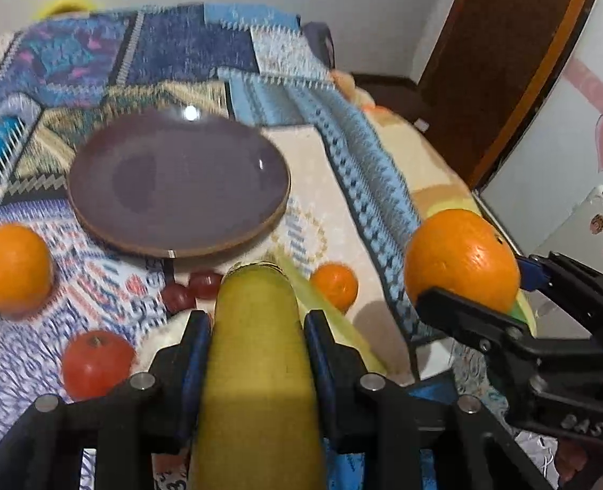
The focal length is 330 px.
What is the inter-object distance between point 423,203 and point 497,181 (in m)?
1.120

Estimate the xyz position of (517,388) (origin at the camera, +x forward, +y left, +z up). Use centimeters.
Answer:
(8.8, -7.7, -5.0)

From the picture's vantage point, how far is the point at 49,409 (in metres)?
0.055

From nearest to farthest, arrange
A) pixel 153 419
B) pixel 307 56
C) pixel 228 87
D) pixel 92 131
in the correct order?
1. pixel 153 419
2. pixel 92 131
3. pixel 228 87
4. pixel 307 56

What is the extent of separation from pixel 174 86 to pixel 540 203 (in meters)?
1.310

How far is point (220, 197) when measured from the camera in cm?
26.4

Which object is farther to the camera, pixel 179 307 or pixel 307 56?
pixel 307 56

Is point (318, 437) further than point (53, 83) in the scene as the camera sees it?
No

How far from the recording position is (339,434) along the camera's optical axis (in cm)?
6.9

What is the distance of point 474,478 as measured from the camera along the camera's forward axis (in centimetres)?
4.8

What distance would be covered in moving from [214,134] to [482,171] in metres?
1.260

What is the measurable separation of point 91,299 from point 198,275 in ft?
0.253

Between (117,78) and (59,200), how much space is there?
0.238 m

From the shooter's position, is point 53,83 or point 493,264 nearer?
point 493,264

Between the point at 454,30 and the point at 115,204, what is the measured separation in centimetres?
220.6

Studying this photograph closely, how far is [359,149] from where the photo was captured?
370mm

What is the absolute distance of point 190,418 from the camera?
0.239ft

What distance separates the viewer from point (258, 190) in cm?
27.7

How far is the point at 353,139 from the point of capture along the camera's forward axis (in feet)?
1.230

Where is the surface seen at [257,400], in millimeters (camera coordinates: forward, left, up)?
(79, 11, -41)

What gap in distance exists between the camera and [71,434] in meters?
0.055

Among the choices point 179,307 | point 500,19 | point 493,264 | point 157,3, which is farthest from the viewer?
point 500,19

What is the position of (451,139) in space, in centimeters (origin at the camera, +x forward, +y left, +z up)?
(179.7, -94.2, 63.2)
